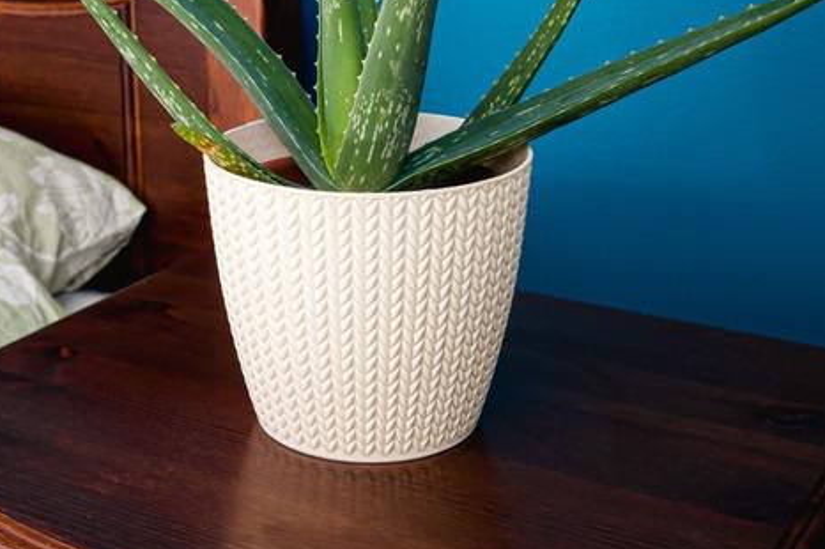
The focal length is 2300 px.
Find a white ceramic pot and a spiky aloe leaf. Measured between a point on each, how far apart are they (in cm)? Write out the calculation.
White ceramic pot: pixel (367, 301), depth: about 112.9 cm
Spiky aloe leaf: pixel (634, 68), depth: about 112.0 cm
Offset across the image: about 17.3 cm
Depth offset = 112.9 - 112.0 = 0.9 cm
Distance = sqrt(offset across the image^2 + depth offset^2) = sqrt(17.3^2 + 0.9^2) = 17.3 cm
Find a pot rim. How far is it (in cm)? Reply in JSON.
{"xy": [367, 193], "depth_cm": 111.5}
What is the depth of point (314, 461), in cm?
118.3
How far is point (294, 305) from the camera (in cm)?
114.5
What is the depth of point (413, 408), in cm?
115.6
